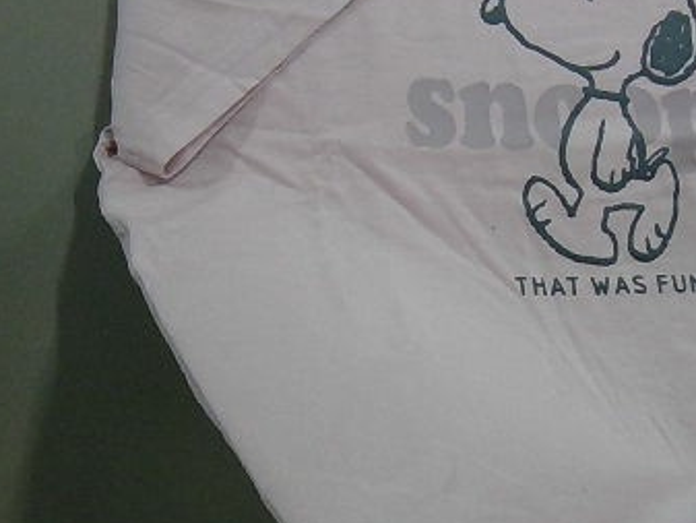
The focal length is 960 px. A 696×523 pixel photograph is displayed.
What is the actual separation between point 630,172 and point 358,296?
164 millimetres

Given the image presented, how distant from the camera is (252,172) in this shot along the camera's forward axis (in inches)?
18.34

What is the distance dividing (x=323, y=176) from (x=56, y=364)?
151 millimetres

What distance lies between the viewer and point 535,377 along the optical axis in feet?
1.481

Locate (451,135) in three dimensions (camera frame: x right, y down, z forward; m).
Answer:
(0.052, -0.062, 0.485)

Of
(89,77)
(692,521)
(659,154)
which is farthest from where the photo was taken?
(659,154)

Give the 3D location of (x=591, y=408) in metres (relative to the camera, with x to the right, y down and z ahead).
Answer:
(0.117, 0.070, 0.452)

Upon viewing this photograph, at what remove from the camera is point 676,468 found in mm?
449

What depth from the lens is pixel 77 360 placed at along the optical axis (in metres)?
0.446

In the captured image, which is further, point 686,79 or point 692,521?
point 686,79

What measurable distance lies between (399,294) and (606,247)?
4.62 inches

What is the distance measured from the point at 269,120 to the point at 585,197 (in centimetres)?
16.4

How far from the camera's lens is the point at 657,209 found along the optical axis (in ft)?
1.633

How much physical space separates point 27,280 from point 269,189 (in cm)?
11.7

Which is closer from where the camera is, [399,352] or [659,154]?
[399,352]

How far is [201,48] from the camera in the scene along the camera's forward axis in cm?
47.0

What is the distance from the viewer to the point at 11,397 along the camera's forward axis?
1.445 ft

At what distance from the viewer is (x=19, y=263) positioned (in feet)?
1.471

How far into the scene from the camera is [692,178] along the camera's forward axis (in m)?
0.504

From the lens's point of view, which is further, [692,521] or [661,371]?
[661,371]

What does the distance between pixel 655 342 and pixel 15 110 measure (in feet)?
1.077

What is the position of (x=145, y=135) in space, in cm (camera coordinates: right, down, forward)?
(-9.3, -5.8, 46.0)

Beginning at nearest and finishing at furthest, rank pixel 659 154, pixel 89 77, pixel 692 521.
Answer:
1. pixel 692 521
2. pixel 89 77
3. pixel 659 154
